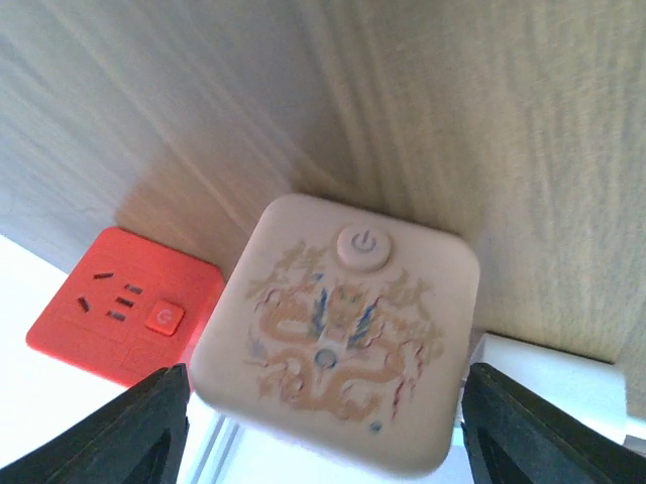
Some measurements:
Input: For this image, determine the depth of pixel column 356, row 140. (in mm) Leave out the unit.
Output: 85
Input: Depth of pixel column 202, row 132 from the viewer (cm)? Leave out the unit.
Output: 10.1
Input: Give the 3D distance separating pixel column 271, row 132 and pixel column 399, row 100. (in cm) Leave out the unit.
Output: 3.3
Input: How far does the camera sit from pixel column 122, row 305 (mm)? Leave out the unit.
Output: 164
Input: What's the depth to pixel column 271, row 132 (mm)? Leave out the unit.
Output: 92
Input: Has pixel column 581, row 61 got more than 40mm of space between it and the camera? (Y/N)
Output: Y.
